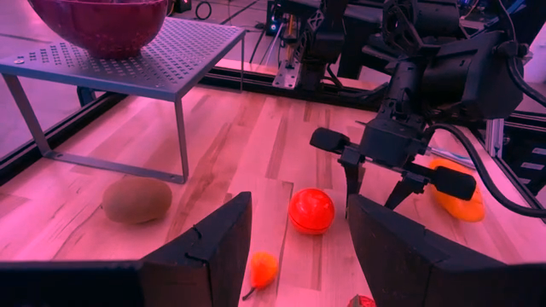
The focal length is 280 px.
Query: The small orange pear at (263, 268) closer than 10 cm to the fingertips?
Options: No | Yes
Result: No
